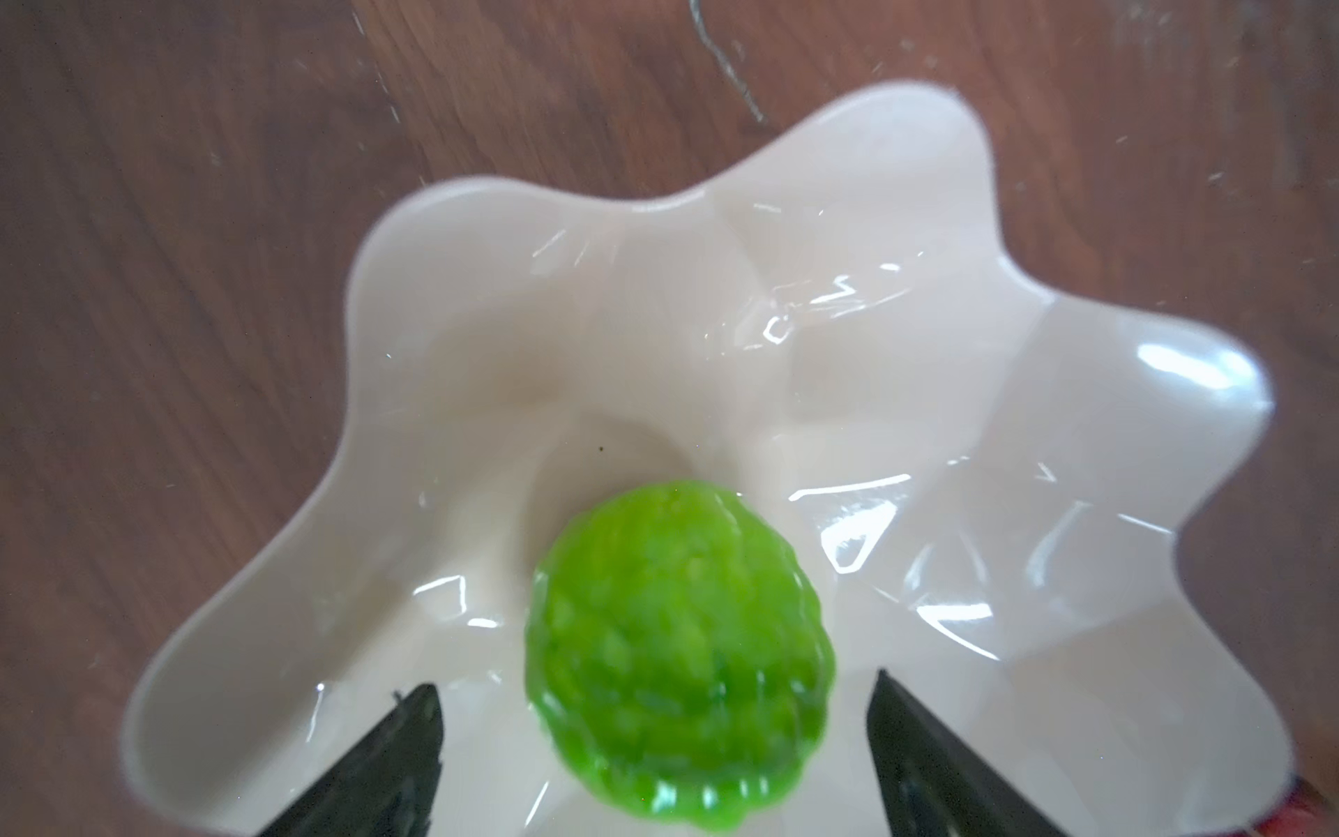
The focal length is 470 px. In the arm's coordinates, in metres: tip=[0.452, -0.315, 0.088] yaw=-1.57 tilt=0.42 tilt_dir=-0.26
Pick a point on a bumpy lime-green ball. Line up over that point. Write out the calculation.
Bumpy lime-green ball: at (677, 653)
Going straight down, the gripper lands at: (655, 705)
Error right in the image ≈ 0.004 m
Error up in the image ≈ 0.010 m
Image right, in the arm's axes = (cos(yaw), sin(yaw)) = (cos(-1.57), sin(-1.57)) = (0.001, -1.000)
Image up, in the arm's axes = (-sin(yaw), cos(yaw)) = (1.000, 0.001)
Move = error right · image right + error up · image up = 0.004 · (0.001, -1.000) + 0.010 · (1.000, 0.001) = (0.010, -0.004) m
Target = tip + move = (0.452, -0.315) + (0.010, -0.004) = (0.462, -0.319) m
Length of the move = √(0.010² + (-0.004)²) = 0.011 m
Lined up to begin with (within 0.02 m)? 0.011 < 0.02, so yes
